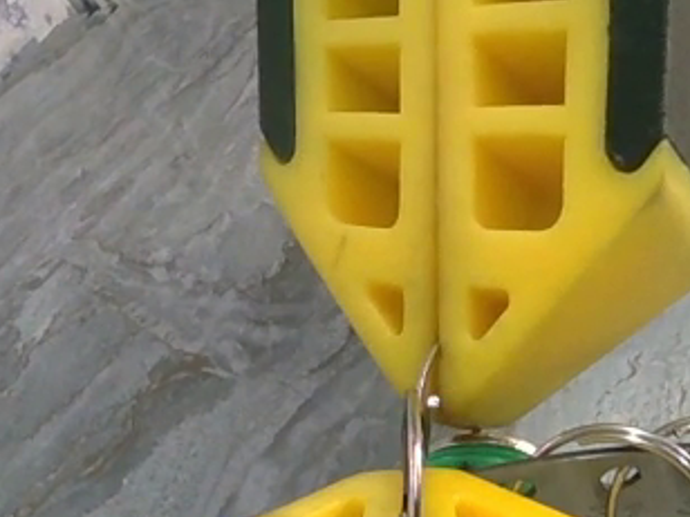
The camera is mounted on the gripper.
[request] If you stretched a string from the point at column 330, row 433 straight to the point at column 603, row 238, how long would it be?
[reply] Approx. 0.279 m
[request] Need the closer of the point at column 160, row 162 and the point at column 426, row 245 to the camera.
[reply] The point at column 426, row 245
[request] Tell me: the point at column 603, row 238 or the point at column 330, row 433, which is nearer the camera?
[reply] The point at column 603, row 238
